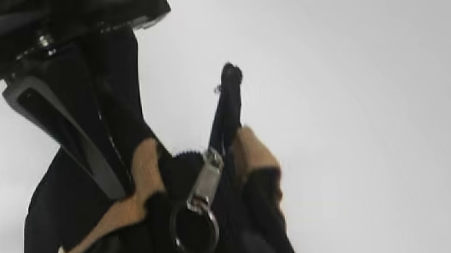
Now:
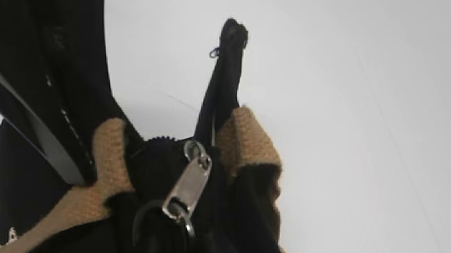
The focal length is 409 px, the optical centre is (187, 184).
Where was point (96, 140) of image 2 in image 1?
[135, 158]
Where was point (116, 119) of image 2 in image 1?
[150, 139]
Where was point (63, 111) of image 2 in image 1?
[110, 138]
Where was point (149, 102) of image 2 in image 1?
[168, 147]
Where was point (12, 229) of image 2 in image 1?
[60, 248]
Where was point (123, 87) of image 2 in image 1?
hidden
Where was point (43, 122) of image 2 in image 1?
[95, 146]
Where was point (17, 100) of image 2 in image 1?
[74, 133]
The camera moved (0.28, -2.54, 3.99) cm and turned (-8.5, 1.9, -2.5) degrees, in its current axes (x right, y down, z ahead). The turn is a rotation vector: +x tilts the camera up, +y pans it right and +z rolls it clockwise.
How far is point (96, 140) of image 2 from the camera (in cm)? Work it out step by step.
Same point in image 1: (135, 158)
Lens distortion: small
With the camera's turn undone = (135, 158) rotated by (8.5, -1.9, 2.5) degrees = (122, 93)
Disparity in y = 93 - 140 = -47 px
Pixels from centre = 93 - 184 = -91 px
Depth = (focal length * move down - pixels from centre * move ahead) / disparity = (409 * (-2.54) - (-91) * 3.99) / (-47) = (-1038.86 - (-363.09)) / (-47) = -675.77 / (-47) = 14.4 cm
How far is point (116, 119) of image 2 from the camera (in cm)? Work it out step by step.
Same point in image 1: (150, 139)
Lens distortion: small
With the camera's turn undone = (150, 139) rotated by (8.5, -1.9, 2.5) degrees = (138, 74)
Disparity in y = 74 - 119 = -45 px
Pixels from centre = 74 - 184 = -110 px
Depth = (focal length * move down - pixels from centre * move ahead) / disparity = (409 * (-2.54) - (-110) * 3.99) / (-45) = (-1038.86 - (-438.9)) / (-45) = -599.96 / (-45) = 13.3 cm
